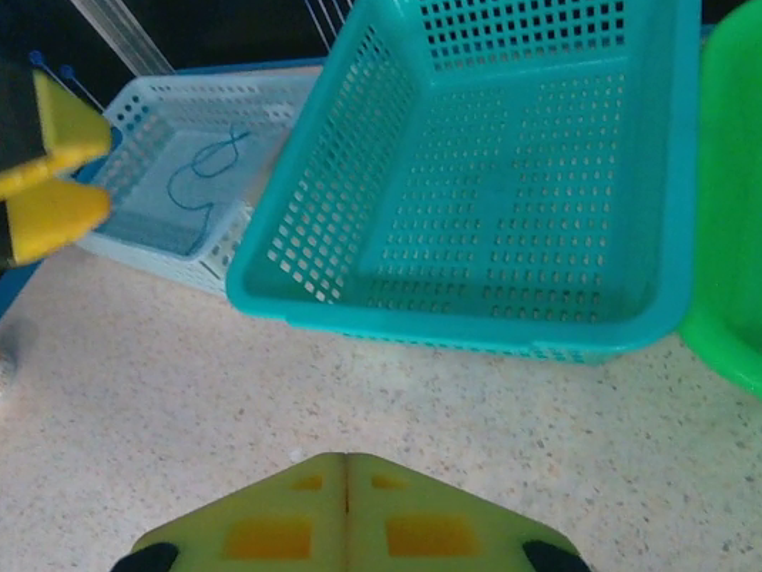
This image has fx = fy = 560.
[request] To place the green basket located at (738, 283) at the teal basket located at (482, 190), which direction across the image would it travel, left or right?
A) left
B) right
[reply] A) left
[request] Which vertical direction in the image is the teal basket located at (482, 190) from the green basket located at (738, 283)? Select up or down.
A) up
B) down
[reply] A) up
